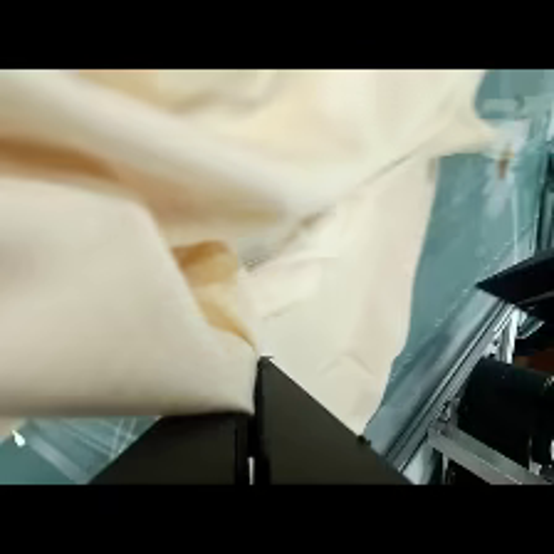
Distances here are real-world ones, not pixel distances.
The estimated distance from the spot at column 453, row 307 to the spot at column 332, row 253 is 27.9 centimetres.
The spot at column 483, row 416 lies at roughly 59.4 centimetres from the camera.
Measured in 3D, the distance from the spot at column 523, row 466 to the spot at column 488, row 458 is 3.0 centimetres.
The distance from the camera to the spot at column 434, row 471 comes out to 62.9 centimetres.
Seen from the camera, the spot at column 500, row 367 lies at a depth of 62.7 centimetres.
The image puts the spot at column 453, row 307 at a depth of 58.4 centimetres.
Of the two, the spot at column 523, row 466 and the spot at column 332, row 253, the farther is the spot at column 523, row 466.
